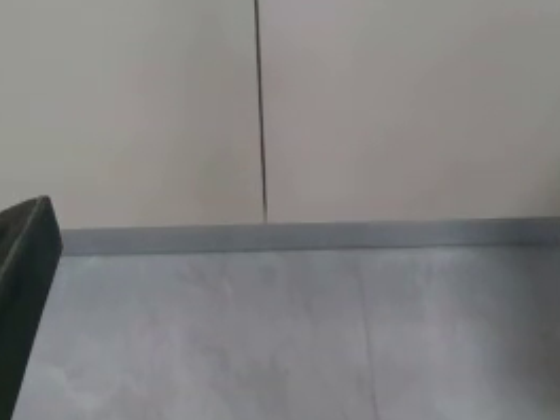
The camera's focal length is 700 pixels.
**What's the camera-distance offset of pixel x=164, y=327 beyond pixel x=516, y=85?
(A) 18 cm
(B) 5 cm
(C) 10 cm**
(A) 18 cm

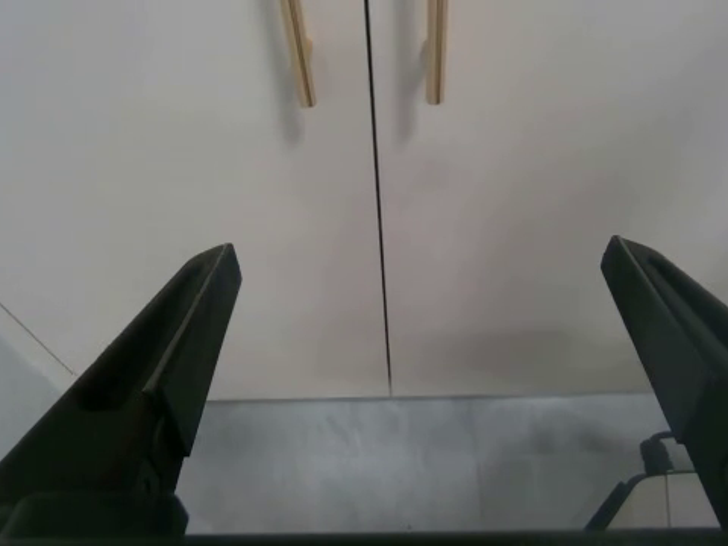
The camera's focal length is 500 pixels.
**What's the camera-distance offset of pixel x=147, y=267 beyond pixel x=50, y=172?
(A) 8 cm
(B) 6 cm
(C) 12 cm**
(A) 8 cm

